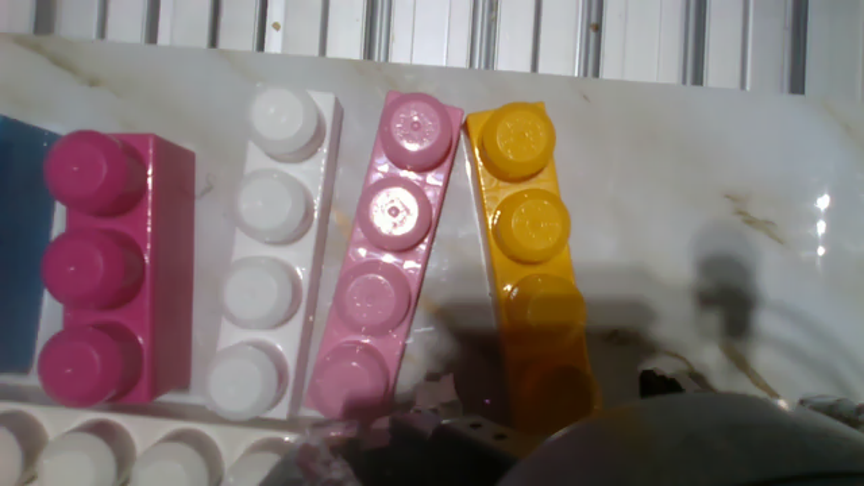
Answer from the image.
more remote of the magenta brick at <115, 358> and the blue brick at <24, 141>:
the blue brick
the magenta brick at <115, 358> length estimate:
8.9 cm
